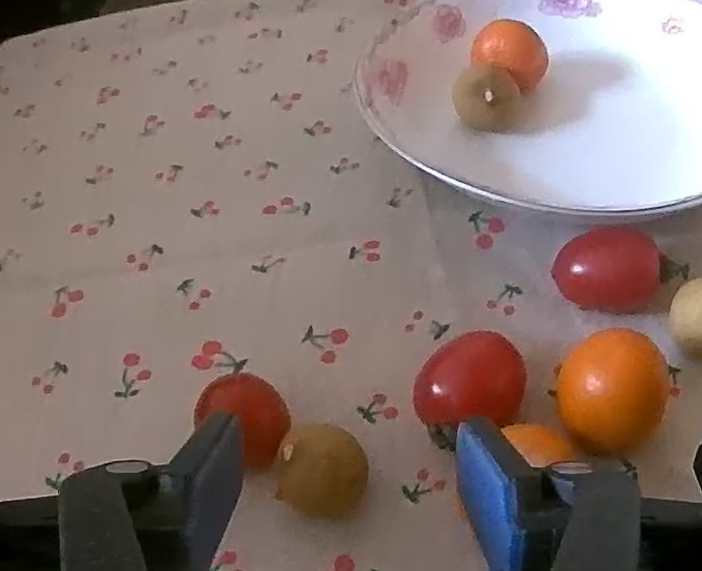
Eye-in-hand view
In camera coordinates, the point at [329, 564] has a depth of 8.1 inches.
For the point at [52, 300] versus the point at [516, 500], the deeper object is the point at [52, 300].
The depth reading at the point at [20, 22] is 22.4 inches.
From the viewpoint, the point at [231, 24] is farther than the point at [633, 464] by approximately 8.3 inches.
